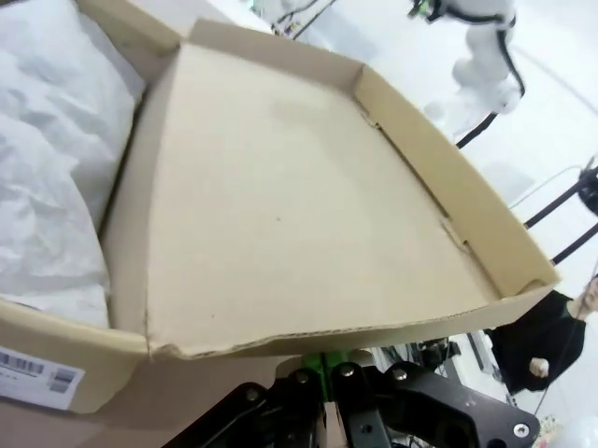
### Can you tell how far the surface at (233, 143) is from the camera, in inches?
approx. 9.0 in

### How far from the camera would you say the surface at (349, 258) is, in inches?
approx. 8.0 in

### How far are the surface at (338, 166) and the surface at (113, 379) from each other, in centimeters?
approx. 22.3 cm

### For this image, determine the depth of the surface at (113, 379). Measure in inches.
approx. 4.2 in

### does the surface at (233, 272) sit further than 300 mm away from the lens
nope

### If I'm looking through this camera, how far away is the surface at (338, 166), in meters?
approx. 0.271 m

